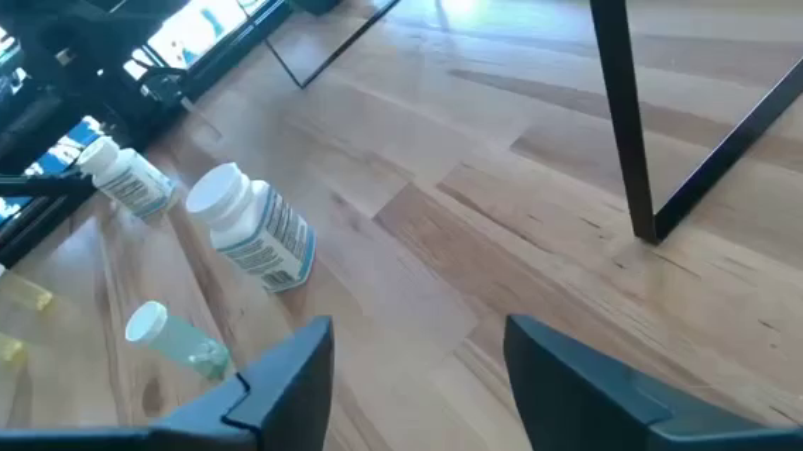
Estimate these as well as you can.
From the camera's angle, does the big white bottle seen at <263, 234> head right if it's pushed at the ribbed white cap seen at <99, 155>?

no

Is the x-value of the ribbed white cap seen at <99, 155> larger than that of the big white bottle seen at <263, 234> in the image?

no

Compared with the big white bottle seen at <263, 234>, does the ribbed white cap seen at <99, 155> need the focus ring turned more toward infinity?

yes

